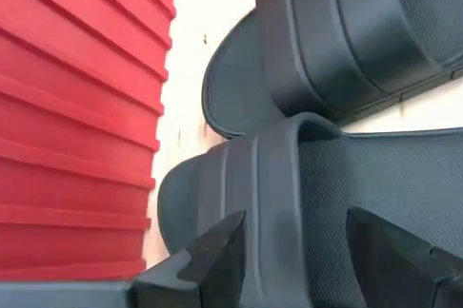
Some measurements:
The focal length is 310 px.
Work out how the tool tip must move in its own frame to touch the strap seen at x=249, y=180. Use mm. Left by 21 mm, up by 1 mm, forward by 38 mm.
